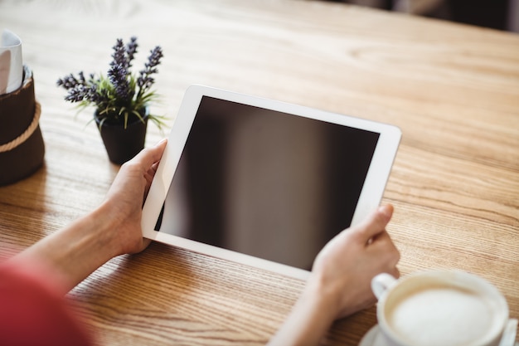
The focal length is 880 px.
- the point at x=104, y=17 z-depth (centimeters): 139
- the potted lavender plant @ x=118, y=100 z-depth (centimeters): 104
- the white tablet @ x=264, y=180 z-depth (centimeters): 96
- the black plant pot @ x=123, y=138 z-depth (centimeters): 106
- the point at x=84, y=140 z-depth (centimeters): 114
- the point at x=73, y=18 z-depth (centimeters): 139
